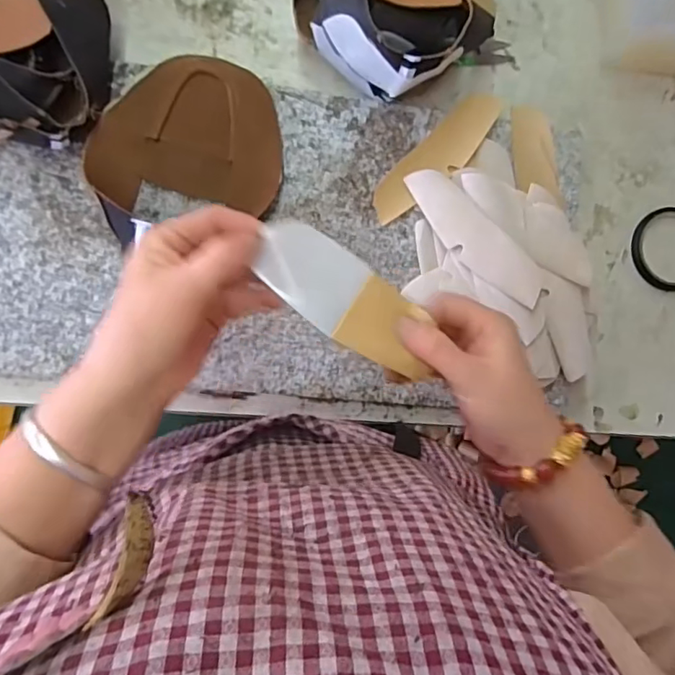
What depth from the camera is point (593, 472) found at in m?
0.318

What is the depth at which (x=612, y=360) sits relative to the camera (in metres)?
0.567

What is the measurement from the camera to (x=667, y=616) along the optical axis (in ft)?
0.973

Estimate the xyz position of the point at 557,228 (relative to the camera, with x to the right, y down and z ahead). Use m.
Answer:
(0.218, -0.107, 0.518)

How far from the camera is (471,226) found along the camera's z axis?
1.695 ft

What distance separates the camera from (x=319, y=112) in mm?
543

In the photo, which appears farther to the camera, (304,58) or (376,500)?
(304,58)

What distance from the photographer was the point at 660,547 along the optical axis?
0.311 meters

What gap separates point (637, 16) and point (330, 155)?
350mm

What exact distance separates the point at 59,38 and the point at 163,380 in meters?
0.351

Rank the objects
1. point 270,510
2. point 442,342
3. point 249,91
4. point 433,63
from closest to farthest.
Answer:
point 270,510, point 442,342, point 433,63, point 249,91

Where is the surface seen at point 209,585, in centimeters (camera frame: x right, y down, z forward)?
(-4.1, 8.2, 19.0)

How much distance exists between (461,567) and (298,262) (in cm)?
18.4

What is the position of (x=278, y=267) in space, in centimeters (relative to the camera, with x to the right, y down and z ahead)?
(-3.2, -4.1, 32.2)

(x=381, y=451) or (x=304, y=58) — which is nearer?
(x=381, y=451)

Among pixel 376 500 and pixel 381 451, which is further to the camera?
pixel 381 451

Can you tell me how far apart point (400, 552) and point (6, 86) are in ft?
1.582

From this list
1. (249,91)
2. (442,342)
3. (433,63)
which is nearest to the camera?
(442,342)

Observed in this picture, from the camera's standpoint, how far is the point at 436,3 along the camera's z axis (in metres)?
0.505

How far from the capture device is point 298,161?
54.0cm

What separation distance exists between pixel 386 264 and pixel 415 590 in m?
0.377

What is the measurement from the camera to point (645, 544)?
12.20 inches

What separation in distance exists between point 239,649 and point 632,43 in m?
0.627
